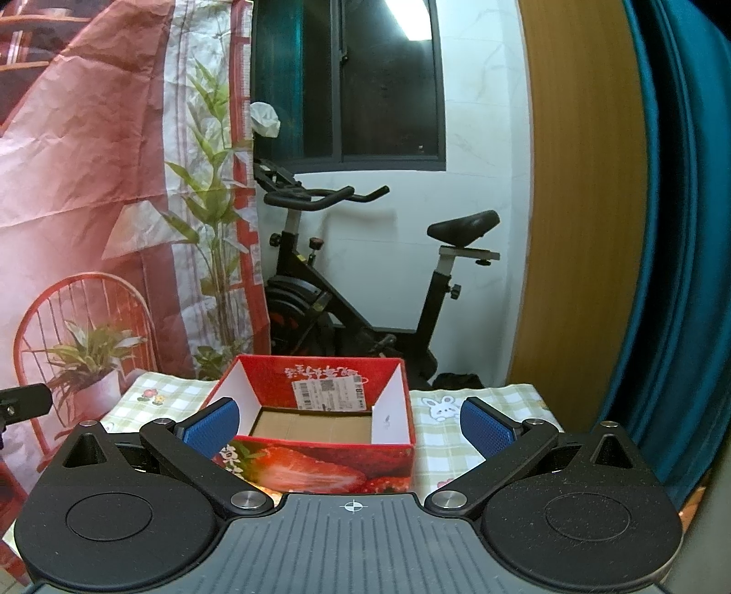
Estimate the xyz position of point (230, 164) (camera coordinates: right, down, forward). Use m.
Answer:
(-0.393, -0.506, 0.984)

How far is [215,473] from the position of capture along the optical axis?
0.06 meters

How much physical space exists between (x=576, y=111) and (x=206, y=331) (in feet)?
3.90

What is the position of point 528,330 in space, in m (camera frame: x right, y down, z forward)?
(0.439, 0.026, 0.761)

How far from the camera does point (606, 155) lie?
0.53m

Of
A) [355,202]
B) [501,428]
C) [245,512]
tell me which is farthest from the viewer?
[355,202]

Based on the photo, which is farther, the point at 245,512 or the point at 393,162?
the point at 393,162

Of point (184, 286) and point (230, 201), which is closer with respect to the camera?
point (184, 286)

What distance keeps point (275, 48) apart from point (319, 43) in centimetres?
29.7

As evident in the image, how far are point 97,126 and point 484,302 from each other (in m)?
1.48

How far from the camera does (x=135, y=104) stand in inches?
23.63

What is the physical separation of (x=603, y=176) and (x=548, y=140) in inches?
6.02

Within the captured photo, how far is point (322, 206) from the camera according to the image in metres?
0.97

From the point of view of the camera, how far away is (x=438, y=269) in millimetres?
1134

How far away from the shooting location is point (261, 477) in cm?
43.6

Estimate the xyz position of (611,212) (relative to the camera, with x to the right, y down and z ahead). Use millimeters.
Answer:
(591, -242, 576)

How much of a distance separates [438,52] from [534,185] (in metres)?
0.99

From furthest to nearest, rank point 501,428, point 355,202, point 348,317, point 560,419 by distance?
point 355,202
point 348,317
point 560,419
point 501,428

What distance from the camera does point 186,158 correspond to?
0.81 meters

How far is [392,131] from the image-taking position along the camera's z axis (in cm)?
138.5

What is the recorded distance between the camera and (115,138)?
582 millimetres

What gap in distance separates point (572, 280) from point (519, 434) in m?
0.76

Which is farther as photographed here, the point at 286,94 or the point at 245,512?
the point at 286,94
